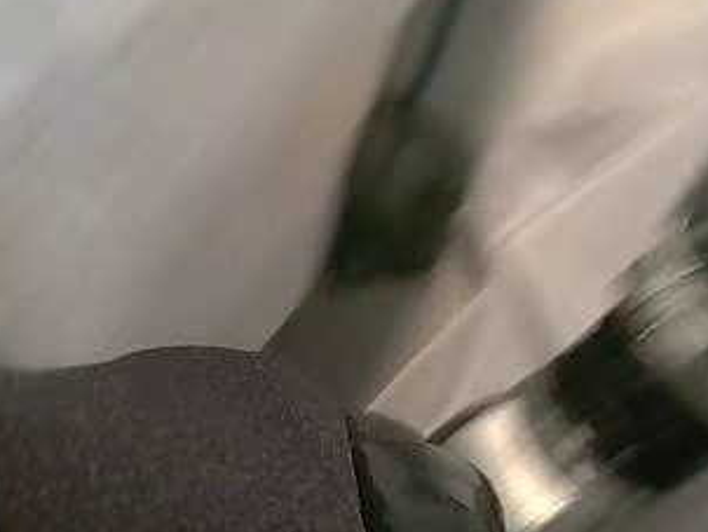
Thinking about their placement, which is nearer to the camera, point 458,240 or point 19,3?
point 19,3

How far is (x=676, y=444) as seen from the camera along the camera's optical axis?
0.294 meters

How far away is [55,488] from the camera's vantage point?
2.60 inches

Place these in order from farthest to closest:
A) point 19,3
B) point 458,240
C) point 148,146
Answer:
point 458,240 > point 148,146 > point 19,3

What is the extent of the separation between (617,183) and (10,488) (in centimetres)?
41.9

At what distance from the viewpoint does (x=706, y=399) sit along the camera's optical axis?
0.283 m

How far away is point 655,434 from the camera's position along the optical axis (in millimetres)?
297

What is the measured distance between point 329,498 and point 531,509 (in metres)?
0.261

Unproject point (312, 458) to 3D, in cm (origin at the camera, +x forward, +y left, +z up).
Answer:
(7.3, 0.3, -1.5)

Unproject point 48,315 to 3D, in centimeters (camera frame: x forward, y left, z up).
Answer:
(23.9, 7.9, -1.2)

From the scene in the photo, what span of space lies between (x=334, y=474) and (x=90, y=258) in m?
0.190

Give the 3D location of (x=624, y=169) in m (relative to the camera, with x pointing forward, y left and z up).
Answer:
(0.456, -0.119, 0.042)

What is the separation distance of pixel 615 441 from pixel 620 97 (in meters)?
0.200

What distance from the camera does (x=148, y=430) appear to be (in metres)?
0.071

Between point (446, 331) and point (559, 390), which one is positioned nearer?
point (559, 390)

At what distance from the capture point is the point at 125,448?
0.225 feet

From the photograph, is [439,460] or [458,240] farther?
[458,240]

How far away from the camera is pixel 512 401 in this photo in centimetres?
33.3

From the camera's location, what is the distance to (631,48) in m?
0.450

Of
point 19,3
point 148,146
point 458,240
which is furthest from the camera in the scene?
point 458,240

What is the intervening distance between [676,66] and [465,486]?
39.8 cm

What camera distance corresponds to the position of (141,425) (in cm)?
7.1

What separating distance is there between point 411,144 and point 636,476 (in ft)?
0.763
